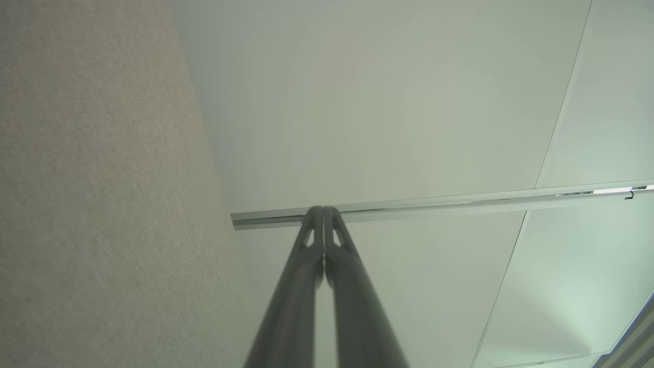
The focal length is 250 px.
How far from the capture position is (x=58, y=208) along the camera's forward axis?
14.9 cm

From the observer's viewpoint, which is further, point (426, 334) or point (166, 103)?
point (426, 334)

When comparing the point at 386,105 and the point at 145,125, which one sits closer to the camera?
the point at 145,125

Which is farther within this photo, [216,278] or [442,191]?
[442,191]

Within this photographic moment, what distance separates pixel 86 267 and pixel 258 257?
680 mm

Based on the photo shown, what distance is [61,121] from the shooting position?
0.515 feet

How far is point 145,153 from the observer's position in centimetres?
23.6

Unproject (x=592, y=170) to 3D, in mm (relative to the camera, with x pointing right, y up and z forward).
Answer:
(733, 16, 655)

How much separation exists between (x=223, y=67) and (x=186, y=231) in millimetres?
422

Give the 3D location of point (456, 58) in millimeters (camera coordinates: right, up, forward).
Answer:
(292, 265, 553)

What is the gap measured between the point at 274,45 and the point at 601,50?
74.4 cm

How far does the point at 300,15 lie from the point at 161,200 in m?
0.470

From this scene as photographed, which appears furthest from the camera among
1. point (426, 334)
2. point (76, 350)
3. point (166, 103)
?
point (426, 334)

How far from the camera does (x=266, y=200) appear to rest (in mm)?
705

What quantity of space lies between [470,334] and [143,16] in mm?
1281

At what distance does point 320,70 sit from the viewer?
570mm

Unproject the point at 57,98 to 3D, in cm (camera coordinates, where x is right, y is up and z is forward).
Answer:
(-17.4, 5.1, 15.7)

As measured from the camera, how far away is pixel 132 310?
19.6 centimetres

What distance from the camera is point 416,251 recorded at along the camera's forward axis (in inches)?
30.65

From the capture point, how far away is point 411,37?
538mm

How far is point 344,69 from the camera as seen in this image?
0.568 m

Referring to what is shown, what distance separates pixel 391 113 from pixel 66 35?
1.827 ft

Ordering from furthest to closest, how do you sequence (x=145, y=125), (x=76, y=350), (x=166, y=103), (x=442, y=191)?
(x=442, y=191) → (x=166, y=103) → (x=145, y=125) → (x=76, y=350)
